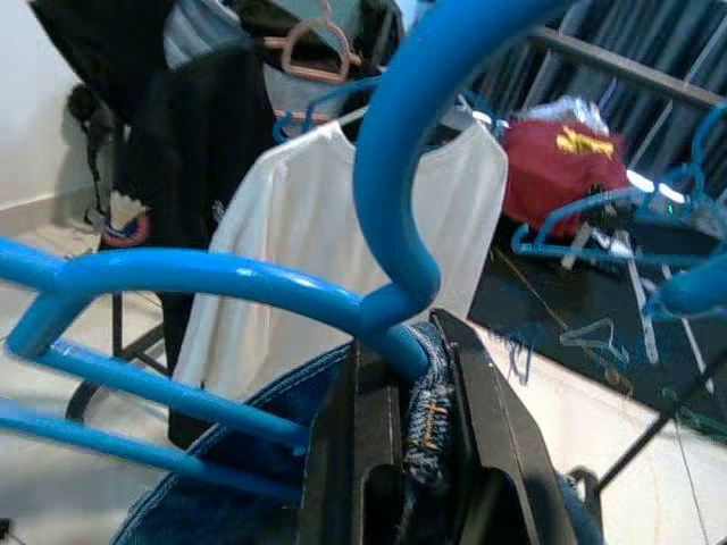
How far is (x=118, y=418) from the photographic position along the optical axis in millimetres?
926

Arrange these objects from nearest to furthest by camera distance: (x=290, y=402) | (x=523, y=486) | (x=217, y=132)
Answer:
1. (x=523, y=486)
2. (x=290, y=402)
3. (x=217, y=132)

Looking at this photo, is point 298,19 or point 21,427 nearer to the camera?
point 21,427

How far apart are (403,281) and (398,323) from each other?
1.0 centimetres

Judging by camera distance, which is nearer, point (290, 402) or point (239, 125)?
point (290, 402)

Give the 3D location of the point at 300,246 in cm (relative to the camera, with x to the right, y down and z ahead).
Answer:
(-6.9, -2.1, 49.4)

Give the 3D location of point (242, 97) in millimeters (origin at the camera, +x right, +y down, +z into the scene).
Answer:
(-127, -177, 475)

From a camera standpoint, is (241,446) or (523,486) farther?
(241,446)

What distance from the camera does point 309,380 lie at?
113mm

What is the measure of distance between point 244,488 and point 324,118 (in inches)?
19.00

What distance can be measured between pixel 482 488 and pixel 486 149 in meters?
0.527

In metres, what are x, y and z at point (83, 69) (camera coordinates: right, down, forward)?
(-0.320, -0.224, 0.517)

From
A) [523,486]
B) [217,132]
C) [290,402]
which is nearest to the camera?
[523,486]

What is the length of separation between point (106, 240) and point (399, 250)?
21.90 inches

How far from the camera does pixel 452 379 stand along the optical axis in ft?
0.253

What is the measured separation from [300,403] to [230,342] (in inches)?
15.57

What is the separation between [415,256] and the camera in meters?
0.064

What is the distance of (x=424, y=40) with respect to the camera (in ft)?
0.173

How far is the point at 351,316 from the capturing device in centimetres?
7.2

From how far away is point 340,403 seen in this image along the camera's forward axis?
7.3 cm

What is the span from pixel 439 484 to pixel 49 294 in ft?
0.225

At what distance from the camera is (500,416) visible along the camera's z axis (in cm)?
7.0

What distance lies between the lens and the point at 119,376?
0.103 meters
